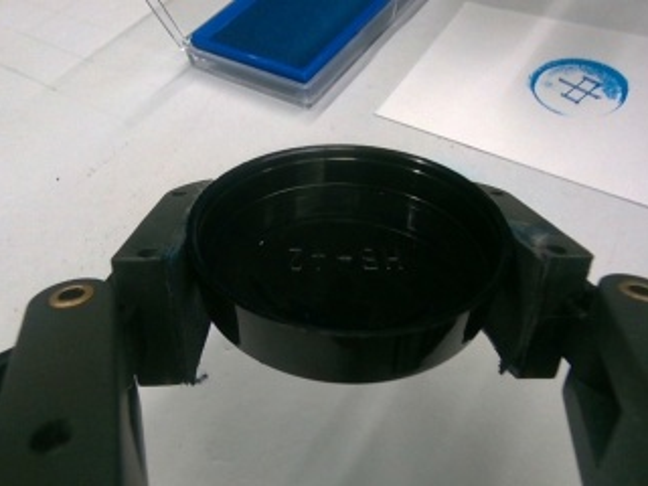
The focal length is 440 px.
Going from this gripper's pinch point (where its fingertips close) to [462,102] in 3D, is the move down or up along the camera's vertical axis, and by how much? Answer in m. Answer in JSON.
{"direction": "up", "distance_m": 0.063}

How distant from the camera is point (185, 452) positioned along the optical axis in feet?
0.455

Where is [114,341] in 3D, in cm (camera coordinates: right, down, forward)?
(-3.0, 1.4, 6.3)

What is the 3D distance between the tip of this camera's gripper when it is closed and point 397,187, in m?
0.018

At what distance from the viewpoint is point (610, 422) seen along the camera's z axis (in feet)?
0.217

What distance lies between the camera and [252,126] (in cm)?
22.1

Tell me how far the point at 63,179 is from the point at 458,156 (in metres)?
0.191

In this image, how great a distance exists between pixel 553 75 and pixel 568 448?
0.170m

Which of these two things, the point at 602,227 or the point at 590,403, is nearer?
the point at 590,403

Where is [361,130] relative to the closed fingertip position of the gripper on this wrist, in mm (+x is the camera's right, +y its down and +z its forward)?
(16, -49, 102)

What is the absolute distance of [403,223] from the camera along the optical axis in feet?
0.339

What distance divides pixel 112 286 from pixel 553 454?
0.418 ft

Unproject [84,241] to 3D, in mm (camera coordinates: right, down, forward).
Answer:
(-107, 0, 192)

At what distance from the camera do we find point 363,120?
0.213m

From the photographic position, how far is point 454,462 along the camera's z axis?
0.129m

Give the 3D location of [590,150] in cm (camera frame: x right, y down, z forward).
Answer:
(11.2, -3.9, 18.7)

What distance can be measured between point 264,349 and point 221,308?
0.010 m

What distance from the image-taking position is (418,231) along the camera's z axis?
0.102 meters

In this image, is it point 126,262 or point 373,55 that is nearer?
point 126,262

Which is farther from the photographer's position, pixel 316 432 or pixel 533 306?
pixel 316 432

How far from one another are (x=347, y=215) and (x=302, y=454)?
78mm

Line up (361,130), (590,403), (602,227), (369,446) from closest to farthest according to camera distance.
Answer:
1. (590,403)
2. (369,446)
3. (602,227)
4. (361,130)

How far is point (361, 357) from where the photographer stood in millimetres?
68

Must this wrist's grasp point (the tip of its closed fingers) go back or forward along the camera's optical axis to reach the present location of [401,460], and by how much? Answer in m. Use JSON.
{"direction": "forward", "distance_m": 0.023}

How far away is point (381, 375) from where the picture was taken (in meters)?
0.071

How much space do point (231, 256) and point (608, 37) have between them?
0.235 metres

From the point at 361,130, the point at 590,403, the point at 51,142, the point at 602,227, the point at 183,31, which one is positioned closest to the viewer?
the point at 590,403
